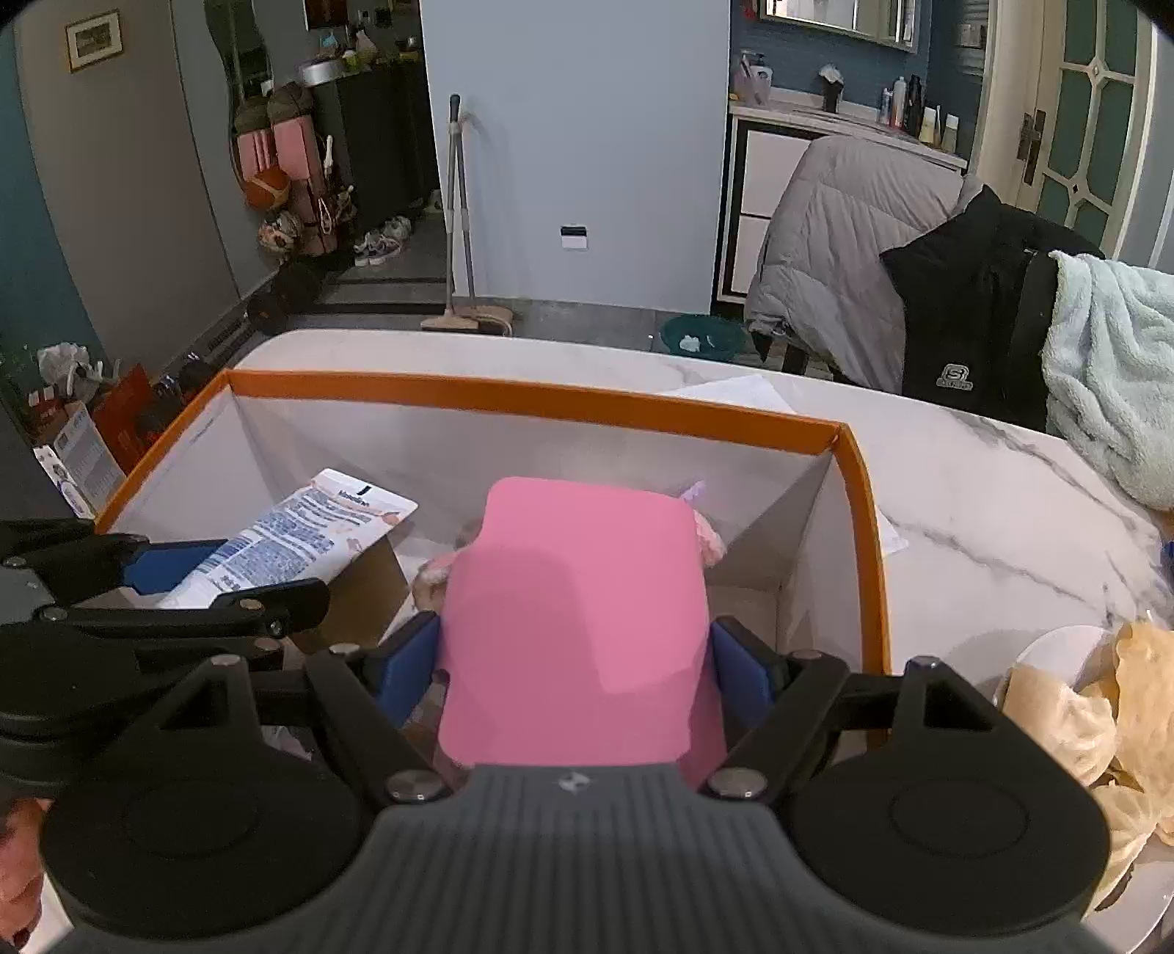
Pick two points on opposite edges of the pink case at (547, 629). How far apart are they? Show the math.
True size ≈ 6.5 cm
Edges: (441, 629), (709, 631)
Apparent size = √((709 − 441)² + (631 − 629)²) = 268 px
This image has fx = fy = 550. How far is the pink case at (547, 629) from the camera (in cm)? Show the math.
Distance = focal length × true size ÷ apparent size = 550 × 6.5 ÷ 268 = 13.3 cm
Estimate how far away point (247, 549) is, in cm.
18.4
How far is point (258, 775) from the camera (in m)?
0.052
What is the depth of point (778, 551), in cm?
24.3
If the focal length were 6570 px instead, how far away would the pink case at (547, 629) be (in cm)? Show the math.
Distance = focal length × true size ÷ apparent size = 6570 × 6.5 ÷ 268 = 159.3 cm
